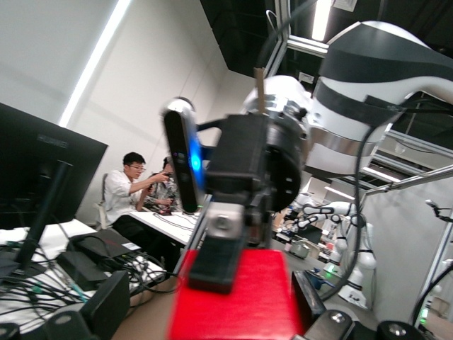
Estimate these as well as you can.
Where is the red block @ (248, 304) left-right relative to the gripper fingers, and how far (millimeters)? right by 19
